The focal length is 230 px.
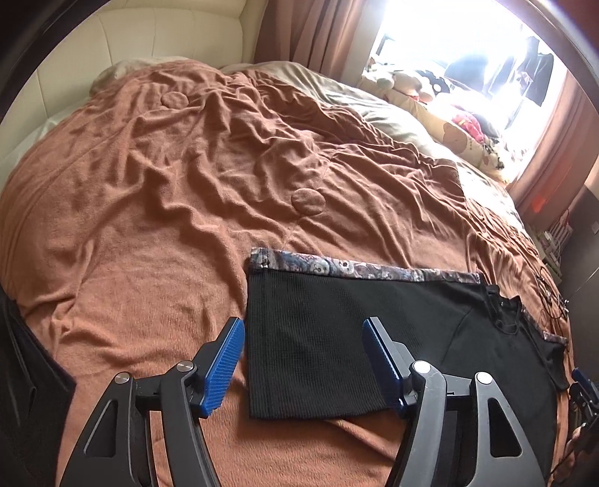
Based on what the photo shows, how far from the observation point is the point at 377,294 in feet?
0.91

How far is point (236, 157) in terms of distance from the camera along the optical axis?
34.7 cm

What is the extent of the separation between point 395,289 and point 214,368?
0.905 feet

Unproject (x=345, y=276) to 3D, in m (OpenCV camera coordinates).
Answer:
(0.056, 0.021, 0.286)

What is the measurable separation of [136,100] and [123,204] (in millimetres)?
187

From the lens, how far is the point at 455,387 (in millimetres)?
60

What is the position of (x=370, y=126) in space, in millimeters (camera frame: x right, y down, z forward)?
(201, -386, 566)

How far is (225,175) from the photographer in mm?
323

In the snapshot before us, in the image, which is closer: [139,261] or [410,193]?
[139,261]

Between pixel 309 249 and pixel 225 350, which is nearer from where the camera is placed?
pixel 225 350

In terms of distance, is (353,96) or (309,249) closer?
(309,249)

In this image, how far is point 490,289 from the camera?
346 mm

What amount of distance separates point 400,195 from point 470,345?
0.30 metres

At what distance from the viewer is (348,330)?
227 millimetres

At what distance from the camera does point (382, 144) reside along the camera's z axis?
56.6 cm

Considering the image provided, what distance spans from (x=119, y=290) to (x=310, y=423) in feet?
0.76

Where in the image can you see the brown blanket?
[169,180]

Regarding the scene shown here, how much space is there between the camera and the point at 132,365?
149mm
